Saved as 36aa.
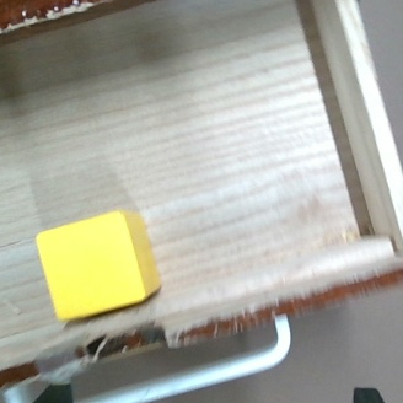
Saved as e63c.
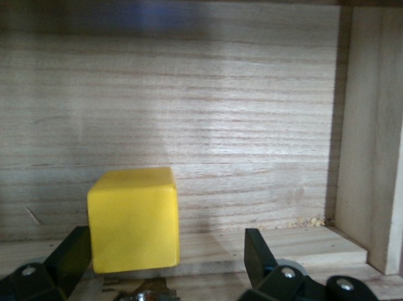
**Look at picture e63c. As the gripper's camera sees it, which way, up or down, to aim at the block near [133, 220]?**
up

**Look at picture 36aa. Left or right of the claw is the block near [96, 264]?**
left

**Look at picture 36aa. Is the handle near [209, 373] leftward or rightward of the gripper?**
left

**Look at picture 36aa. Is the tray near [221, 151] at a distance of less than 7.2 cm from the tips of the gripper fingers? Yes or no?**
no

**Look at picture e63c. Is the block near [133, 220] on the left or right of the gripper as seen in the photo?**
left

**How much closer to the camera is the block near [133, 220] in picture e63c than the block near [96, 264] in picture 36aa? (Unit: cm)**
10.6 cm

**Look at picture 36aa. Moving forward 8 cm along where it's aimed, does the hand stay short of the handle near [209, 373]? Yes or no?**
yes

